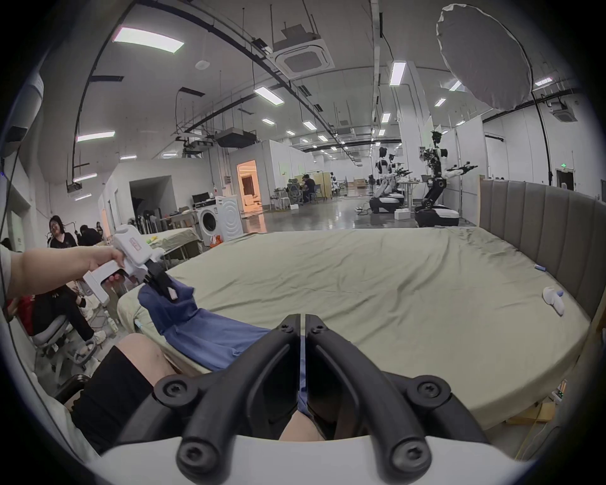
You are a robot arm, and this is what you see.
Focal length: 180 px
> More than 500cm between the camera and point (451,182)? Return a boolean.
false
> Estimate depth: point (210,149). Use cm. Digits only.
689.1
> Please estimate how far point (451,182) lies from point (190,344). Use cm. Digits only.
449.6
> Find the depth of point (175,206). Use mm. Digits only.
6085
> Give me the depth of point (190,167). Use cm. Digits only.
650.2
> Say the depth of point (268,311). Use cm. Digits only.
48.2
